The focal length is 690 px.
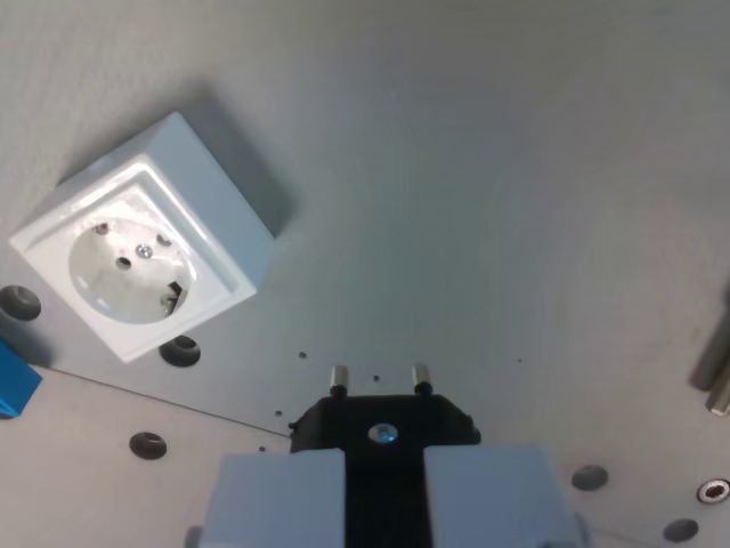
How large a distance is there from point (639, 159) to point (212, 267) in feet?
0.541

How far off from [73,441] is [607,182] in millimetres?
269

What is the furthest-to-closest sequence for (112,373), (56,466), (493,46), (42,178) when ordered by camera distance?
(56,466)
(112,373)
(42,178)
(493,46)

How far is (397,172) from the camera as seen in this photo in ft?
0.901

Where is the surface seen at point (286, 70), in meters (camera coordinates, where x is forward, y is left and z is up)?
(0.258, 0.026, 0.076)

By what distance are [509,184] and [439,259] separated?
1.63 inches

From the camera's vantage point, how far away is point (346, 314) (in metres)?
0.306

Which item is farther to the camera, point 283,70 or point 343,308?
point 343,308

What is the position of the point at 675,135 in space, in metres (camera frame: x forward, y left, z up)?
(0.267, -0.119, 0.054)

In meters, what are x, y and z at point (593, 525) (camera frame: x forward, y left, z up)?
(0.363, -0.120, -0.126)

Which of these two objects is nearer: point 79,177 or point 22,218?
point 79,177

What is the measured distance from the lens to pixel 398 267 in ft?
0.965

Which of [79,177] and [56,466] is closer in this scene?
[79,177]

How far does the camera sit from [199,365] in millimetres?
320

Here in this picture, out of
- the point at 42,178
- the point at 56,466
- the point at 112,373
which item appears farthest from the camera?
the point at 56,466

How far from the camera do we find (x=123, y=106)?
0.874ft

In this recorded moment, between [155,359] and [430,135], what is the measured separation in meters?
0.157

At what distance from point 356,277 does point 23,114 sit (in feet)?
0.465

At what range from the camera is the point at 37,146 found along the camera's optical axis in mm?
276

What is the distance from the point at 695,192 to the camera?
0.278 m

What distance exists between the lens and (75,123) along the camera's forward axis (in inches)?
10.65

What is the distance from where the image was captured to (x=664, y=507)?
1.171ft

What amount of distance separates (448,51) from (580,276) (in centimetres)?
10.8
